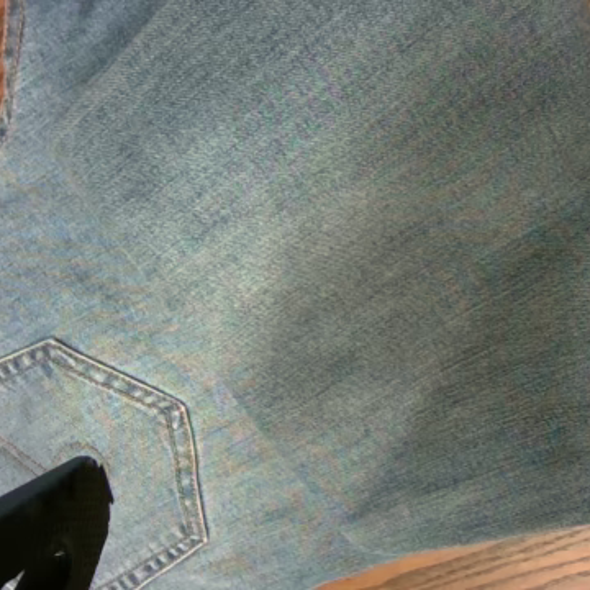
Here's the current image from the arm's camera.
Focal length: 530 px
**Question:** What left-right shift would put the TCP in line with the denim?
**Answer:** Close to 2.6 cm left.

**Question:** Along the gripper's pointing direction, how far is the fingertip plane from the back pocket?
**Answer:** 13.0 cm more.

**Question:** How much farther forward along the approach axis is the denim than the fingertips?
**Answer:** Approx. 11.5 cm.

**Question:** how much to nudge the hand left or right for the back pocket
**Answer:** For the back pocket: 14.7 cm left.

